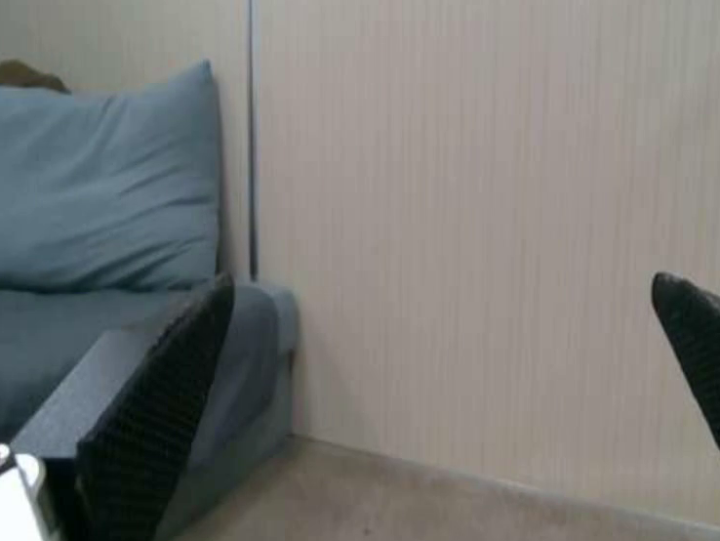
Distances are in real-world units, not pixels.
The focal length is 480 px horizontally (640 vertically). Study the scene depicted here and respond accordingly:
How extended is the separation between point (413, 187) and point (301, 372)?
46.7 cm

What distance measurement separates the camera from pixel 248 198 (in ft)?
4.02

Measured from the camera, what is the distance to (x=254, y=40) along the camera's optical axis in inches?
45.48

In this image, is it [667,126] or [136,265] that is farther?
[136,265]

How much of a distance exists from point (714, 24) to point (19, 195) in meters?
1.37

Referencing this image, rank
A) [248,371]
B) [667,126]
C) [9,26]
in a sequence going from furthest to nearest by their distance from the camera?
[9,26]
[248,371]
[667,126]

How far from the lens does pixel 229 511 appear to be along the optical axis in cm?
98.2

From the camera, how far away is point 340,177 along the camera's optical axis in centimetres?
109.7

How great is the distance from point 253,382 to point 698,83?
920 millimetres

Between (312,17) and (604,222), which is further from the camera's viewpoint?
(312,17)

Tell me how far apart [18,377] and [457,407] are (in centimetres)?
76.9

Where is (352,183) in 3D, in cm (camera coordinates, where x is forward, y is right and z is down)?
(108.4, -1.5, -14.7)

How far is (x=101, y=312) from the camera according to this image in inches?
36.45

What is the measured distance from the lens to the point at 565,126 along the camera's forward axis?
0.86m

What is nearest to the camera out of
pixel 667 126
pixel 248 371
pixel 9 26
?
pixel 667 126

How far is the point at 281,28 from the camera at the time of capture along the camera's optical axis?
3.659ft

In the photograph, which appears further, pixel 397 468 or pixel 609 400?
pixel 397 468

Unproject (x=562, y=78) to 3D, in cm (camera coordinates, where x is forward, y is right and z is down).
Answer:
(84.8, 37.3, -26.5)

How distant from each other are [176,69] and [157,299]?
49.7cm

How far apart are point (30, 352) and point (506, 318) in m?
0.80

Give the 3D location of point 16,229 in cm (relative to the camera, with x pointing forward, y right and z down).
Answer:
(105.5, -71.3, -6.3)

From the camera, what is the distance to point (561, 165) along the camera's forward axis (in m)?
0.87

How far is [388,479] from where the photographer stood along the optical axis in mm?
1055
